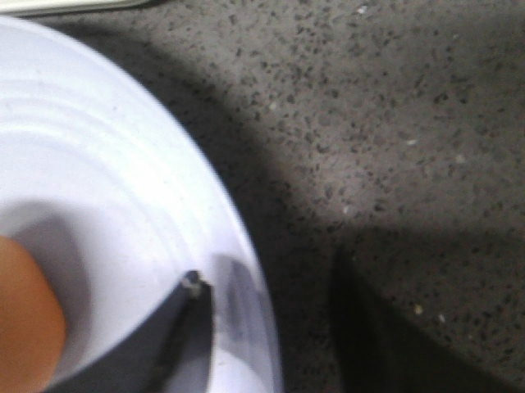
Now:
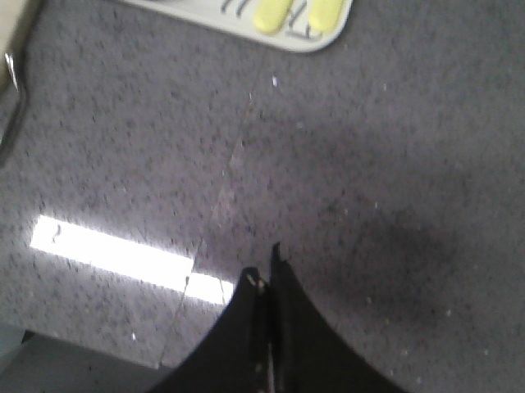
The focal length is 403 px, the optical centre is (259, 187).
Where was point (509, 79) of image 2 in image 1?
out of view
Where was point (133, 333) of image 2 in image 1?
out of view
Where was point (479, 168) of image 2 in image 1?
out of view
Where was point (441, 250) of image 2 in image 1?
out of view
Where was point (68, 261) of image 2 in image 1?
out of view
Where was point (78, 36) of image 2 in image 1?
out of view
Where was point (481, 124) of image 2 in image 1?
out of view
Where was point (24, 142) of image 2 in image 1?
out of view
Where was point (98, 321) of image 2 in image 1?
out of view
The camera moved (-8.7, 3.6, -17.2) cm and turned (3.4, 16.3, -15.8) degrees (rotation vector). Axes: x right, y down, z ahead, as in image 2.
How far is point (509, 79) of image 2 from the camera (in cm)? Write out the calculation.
In image 1: out of view, so can't triangulate
Depth by eye ~ 30.8 cm
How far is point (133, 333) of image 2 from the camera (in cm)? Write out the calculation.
In image 1: out of view, so can't triangulate
Depth by eye ~ 28.4 cm
